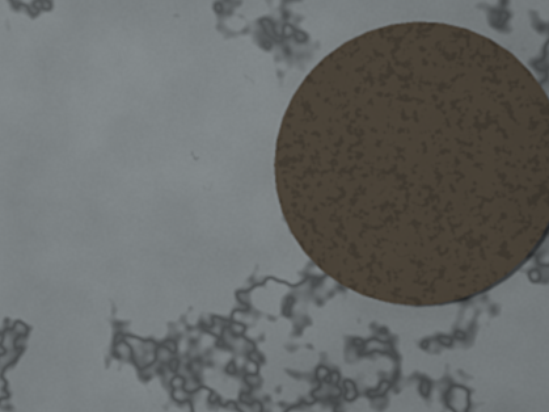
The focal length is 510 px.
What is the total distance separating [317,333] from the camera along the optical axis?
0.579ft

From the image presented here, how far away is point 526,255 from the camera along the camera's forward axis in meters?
0.16

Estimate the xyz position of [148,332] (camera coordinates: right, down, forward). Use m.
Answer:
(-0.046, 0.046, 0.185)

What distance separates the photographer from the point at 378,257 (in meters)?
0.17

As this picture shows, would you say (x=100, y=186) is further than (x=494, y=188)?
Yes

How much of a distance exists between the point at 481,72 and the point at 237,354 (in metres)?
0.13

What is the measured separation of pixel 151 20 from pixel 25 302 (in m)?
0.11

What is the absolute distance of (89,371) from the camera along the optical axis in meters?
0.19

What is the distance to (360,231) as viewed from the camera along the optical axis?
170 millimetres

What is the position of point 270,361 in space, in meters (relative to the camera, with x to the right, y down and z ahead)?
(-0.001, 0.055, 0.179)

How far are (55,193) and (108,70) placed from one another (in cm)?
4.9

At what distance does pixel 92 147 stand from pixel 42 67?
0.04 m

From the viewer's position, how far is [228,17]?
18.0cm

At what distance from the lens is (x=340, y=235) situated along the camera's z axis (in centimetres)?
17.1

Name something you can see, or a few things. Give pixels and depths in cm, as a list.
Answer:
- coaster (418,163): 16.7 cm

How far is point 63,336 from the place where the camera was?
190 millimetres
